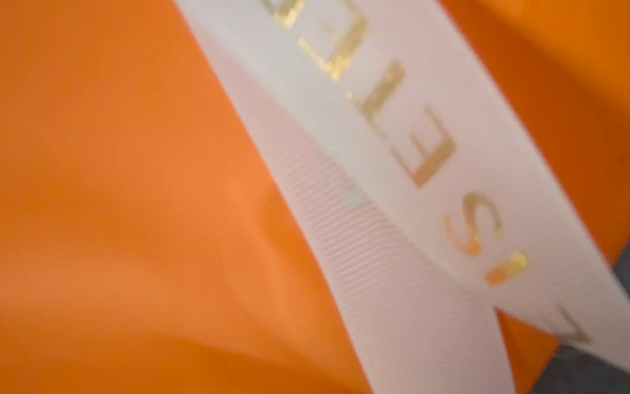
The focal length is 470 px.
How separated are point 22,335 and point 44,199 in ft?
0.088

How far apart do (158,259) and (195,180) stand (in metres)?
0.016

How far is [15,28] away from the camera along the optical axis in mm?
87

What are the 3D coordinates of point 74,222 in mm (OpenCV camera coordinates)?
(-38, 5, 95)

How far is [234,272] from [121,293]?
0.069 ft

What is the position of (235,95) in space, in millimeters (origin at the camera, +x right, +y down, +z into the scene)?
(-10, -13, 73)

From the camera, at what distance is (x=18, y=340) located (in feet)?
0.349

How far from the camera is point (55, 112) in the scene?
0.090 m

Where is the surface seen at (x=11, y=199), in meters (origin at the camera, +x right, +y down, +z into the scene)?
(-0.048, 0.001, 0.098)

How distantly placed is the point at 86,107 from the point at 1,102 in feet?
0.046

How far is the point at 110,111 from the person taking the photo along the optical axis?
8.6 centimetres

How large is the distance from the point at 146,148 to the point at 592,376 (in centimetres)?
8.9

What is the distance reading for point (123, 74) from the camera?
0.272ft

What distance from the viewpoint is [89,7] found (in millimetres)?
81

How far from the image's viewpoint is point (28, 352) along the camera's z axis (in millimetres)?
107

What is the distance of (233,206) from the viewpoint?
8.5cm

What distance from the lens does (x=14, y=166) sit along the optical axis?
0.096 m
